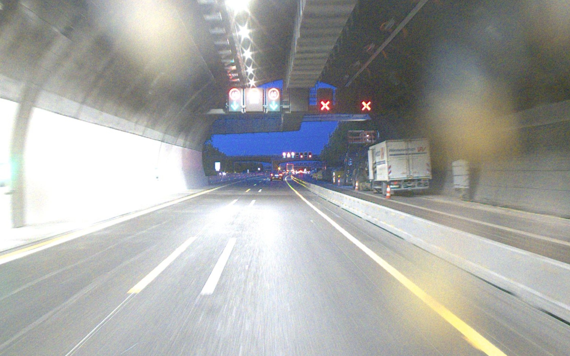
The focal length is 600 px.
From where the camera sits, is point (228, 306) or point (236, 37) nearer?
point (228, 306)

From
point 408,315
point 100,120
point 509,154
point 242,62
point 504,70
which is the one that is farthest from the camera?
point 242,62

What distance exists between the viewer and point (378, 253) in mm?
11399

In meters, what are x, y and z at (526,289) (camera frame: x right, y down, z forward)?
(2.87, 1.27, 7.24)

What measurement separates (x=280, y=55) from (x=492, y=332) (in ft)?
102

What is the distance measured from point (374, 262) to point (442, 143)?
2738 cm

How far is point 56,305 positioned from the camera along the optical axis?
6855mm

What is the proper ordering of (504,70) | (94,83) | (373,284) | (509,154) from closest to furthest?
(373,284) → (94,83) → (504,70) → (509,154)

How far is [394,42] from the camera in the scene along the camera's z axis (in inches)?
1134

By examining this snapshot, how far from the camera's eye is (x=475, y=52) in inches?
931

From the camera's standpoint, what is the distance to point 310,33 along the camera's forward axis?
22609mm

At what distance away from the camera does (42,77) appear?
15.0 m

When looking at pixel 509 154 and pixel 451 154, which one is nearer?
pixel 509 154

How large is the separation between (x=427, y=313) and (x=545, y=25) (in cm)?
1454

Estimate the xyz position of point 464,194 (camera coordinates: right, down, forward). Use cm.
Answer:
(901, 77, 3040)

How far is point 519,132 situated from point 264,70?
19.0 meters

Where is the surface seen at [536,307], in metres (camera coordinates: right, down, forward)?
(2.84, 1.40, 6.87)

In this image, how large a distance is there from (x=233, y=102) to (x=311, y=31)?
17.9 m

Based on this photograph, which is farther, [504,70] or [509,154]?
[509,154]

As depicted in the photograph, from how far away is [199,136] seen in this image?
47880mm

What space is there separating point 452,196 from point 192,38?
57.9ft

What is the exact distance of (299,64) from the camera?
94.0 ft

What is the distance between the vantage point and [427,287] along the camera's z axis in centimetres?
804
